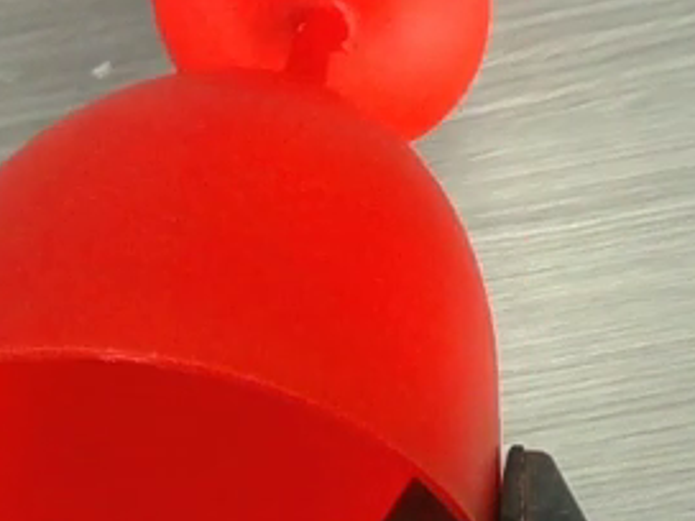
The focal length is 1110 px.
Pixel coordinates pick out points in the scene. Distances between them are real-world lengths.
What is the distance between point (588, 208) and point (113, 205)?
21.0 cm

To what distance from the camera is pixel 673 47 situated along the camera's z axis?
30.0 centimetres

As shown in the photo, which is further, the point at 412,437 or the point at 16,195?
the point at 16,195

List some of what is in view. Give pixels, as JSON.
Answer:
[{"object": "red wine glass", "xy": [187, 297]}]

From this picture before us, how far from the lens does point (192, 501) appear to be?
165mm

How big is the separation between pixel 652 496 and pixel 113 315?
0.262 meters

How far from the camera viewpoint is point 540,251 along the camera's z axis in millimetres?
316

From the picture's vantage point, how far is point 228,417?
0.554 feet

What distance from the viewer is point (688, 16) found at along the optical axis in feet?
0.978

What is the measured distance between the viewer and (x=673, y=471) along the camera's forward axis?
330 millimetres

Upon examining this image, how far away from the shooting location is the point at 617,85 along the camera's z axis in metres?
0.304

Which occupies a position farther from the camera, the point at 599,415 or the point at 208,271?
the point at 599,415

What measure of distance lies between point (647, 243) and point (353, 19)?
0.124 meters

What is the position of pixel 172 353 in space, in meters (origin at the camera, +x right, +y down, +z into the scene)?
(-0.016, 0.009, 0.105)

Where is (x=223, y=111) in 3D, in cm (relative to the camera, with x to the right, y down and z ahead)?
(-1.5, -1.8, 14.2)

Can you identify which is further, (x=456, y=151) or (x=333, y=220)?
(x=456, y=151)

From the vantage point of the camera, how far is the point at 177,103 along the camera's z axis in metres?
0.145
